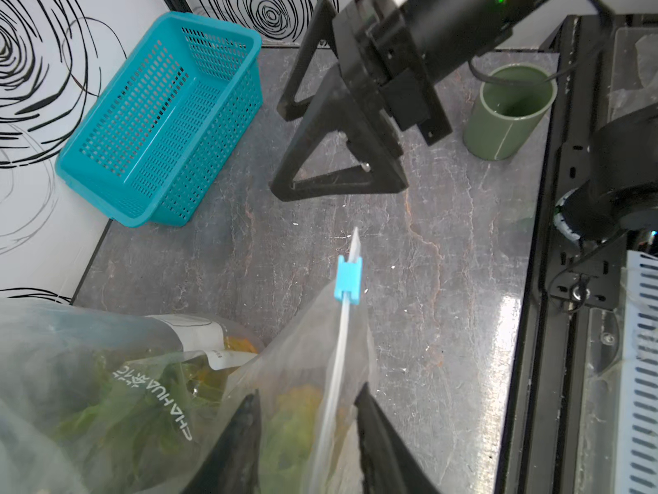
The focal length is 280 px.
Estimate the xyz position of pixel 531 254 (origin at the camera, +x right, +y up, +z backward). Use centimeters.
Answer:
(25.9, -0.9, -37.9)

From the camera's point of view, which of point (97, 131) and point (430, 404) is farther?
point (97, 131)

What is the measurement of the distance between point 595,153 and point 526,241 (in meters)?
0.122

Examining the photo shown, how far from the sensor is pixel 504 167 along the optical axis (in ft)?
1.358

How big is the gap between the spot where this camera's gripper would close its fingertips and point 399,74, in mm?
134

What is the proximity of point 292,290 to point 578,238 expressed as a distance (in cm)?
36.5

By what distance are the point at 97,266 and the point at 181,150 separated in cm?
26.8

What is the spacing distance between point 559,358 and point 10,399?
481mm

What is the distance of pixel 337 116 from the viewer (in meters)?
0.126

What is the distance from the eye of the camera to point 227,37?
0.468 m

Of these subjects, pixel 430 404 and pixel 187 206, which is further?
pixel 187 206

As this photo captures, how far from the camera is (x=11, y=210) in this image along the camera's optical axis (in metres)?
0.407

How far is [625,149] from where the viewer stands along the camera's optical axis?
26.4cm

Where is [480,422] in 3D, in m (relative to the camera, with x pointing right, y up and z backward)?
(0.173, -0.189, -0.332)

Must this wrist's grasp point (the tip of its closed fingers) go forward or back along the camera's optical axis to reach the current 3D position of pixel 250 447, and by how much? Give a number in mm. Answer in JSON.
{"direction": "back", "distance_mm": 20}

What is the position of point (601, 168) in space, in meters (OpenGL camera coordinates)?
(0.251, 0.068, -0.278)

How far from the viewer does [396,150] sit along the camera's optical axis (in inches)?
5.43

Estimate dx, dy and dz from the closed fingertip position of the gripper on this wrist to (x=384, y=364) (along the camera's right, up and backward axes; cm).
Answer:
(7.8, -9.3, -27.1)

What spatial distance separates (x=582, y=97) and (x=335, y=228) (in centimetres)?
38.8

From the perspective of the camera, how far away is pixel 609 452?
30.4 centimetres

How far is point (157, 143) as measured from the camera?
0.554m

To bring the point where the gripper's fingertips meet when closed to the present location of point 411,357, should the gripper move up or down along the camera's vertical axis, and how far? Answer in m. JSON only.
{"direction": "down", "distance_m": 0.081}

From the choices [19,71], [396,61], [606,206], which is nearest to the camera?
[396,61]

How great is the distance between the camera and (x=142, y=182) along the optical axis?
1.739 ft

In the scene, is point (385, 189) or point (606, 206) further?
point (606, 206)

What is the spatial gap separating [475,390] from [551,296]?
0.140 meters

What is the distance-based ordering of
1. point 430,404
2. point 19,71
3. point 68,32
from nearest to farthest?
point 430,404
point 19,71
point 68,32
